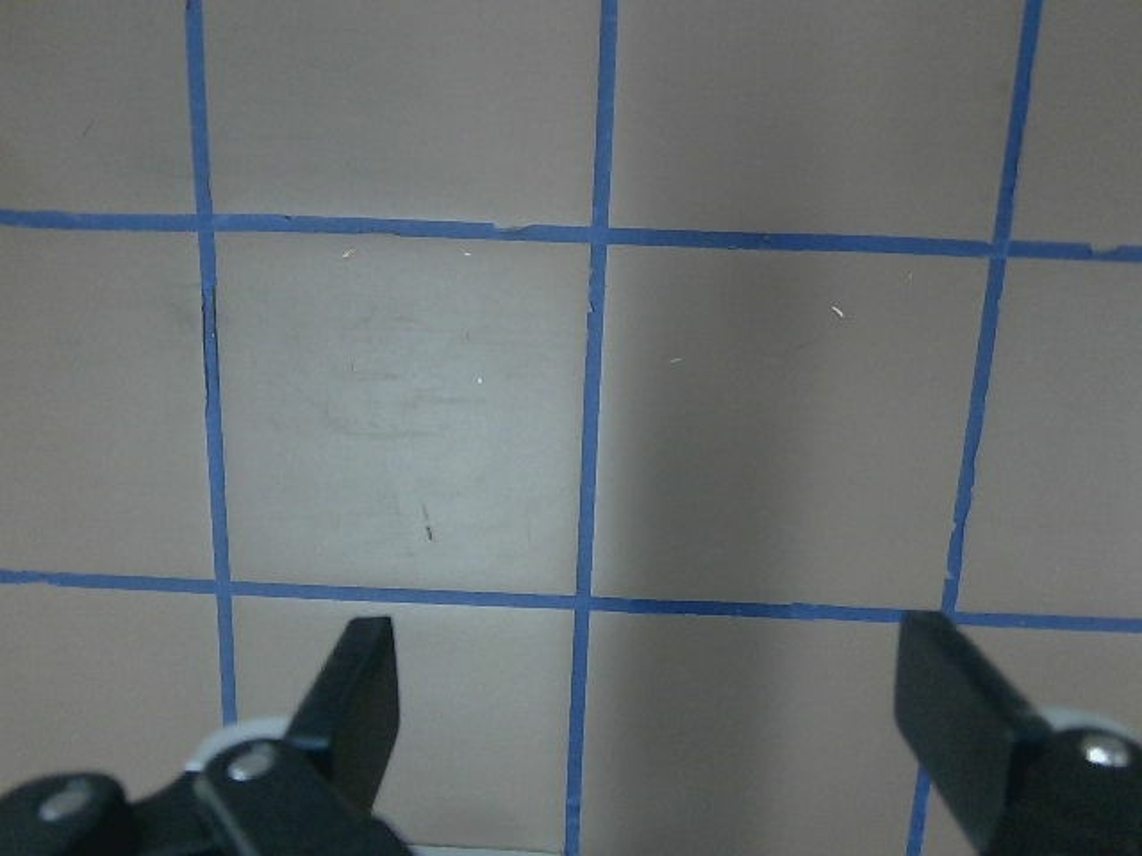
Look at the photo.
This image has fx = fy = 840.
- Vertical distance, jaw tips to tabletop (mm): 368
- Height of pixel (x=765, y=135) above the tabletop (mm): 0
